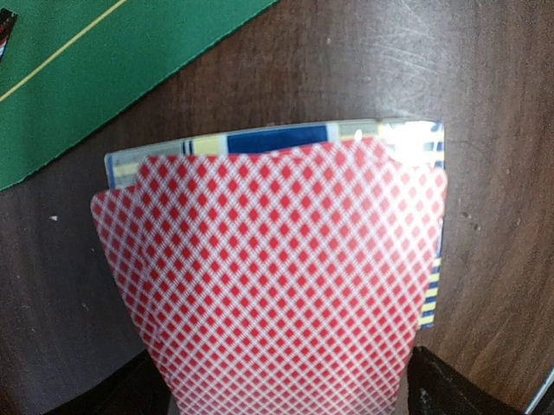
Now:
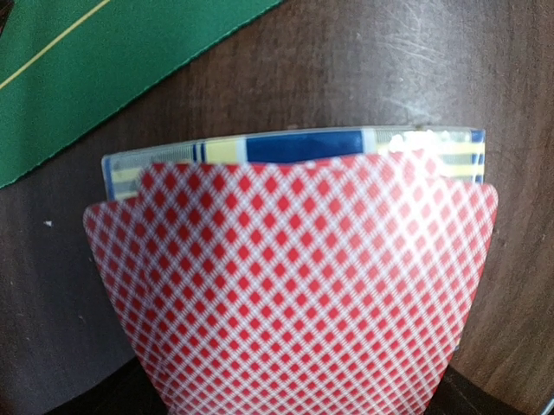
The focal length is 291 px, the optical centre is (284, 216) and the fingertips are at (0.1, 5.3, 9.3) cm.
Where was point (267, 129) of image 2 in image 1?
[247, 127]
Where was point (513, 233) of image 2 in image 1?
[486, 218]
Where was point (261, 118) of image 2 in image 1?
[243, 117]
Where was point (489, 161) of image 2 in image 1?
[457, 150]
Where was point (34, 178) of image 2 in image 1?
[40, 177]
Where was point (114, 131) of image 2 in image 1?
[114, 133]
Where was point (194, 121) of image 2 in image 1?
[184, 122]
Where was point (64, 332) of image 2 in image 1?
[68, 321]
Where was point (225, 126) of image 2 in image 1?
[211, 126]
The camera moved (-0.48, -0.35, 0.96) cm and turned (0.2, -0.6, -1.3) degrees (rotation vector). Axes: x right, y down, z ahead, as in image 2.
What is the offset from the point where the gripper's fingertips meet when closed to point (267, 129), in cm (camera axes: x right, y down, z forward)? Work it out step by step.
Match in image 1: (247, 127)
Lens distortion: small
With the camera's turn undone = (247, 127) rotated by (-0.2, 0.6, 1.3) degrees = (252, 127)
Shift in x = 252 - 267 = -15 px
Pixels from centre = 252 - 284 = -32 px
Depth = (focal length * move right - pixels from centre * move ahead) / shift = (291 * (-0.48) - (-32) * 0.96) / (-15) = (-139.68 - (-30.72)) / (-15) = -108.96 / (-15) = 7.3 cm
Right of the camera = (x - centre x) * depth / focal length = (267 - 284) * 7.3 / 291 = -0.4 cm
Down from the camera = (y - centre y) * depth / focal length = (129 - 216) * 7.3 / 291 = -2.2 cm
From the fingertips = (right, down, depth) - fingertips = (-0.4, -2.2, 7.3) - (0.1, 5.3, 9.3) = (-0.5, -7.5, -2.0) cm
Between the fingers? no
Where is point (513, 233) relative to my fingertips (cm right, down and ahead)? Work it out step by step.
Match in image 1: (486, 218)
Lens distortion: too large to triangulate
Depth by eye ≈ 8.4 cm
Right of the camera ≈ 8.4 cm
Down from the camera ≈ 0.6 cm
From the fingertips = (right, down, depth) - fingertips = (8.4, 0.6, 8.4) - (0.1, 5.3, 9.3) = (8.3, -4.7, -0.9) cm
Between the fingers? no
